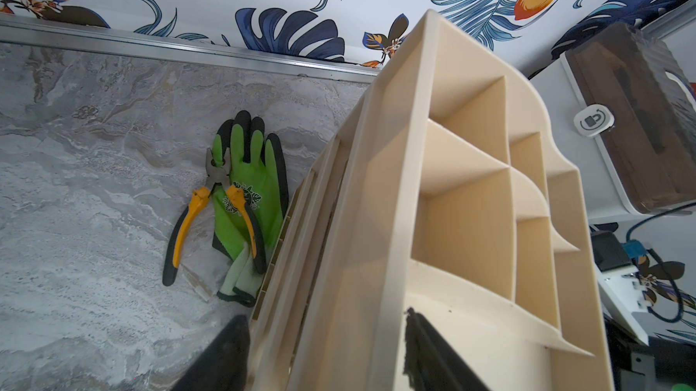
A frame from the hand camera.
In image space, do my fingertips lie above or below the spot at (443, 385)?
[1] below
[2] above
2
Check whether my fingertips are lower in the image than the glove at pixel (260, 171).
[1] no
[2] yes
2
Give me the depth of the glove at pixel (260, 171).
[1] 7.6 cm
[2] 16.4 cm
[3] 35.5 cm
3
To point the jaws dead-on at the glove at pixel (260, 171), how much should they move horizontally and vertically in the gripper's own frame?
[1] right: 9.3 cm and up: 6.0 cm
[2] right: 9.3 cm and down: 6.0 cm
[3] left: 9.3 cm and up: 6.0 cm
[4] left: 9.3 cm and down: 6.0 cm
4
